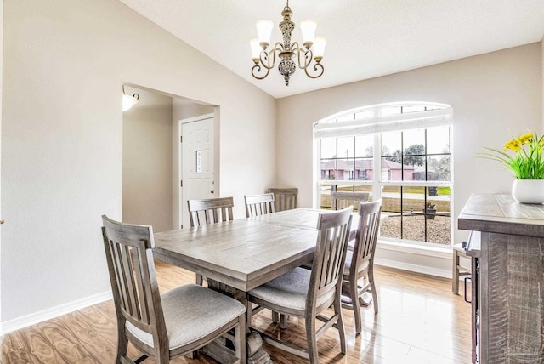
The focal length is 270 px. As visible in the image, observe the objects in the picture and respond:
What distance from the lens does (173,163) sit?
493cm

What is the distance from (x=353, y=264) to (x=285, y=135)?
9.57 feet

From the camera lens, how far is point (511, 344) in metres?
0.83

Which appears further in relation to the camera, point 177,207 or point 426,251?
point 177,207

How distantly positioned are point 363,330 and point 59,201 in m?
2.80

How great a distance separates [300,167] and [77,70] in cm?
302

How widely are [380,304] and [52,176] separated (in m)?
3.17

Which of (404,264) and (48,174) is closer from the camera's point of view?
(48,174)

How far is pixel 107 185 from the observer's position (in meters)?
2.70

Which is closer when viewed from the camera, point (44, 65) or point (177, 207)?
point (44, 65)

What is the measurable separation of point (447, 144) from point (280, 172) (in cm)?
242

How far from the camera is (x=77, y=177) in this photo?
2488 mm

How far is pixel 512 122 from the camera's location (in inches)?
109

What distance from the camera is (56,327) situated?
7.18 feet

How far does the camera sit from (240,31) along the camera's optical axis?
299 centimetres

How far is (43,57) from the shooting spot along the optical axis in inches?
89.5

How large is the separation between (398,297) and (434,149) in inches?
72.5

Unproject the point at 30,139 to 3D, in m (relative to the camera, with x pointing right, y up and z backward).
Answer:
(-2.00, 0.35, -2.22)

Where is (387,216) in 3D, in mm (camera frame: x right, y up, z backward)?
(1426, -426, -3322)

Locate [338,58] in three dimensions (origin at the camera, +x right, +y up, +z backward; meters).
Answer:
(0.80, 1.48, -3.22)

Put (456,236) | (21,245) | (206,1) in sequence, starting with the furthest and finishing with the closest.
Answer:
1. (456,236)
2. (206,1)
3. (21,245)

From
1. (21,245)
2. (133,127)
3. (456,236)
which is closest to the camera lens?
(21,245)

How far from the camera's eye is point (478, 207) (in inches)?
43.2
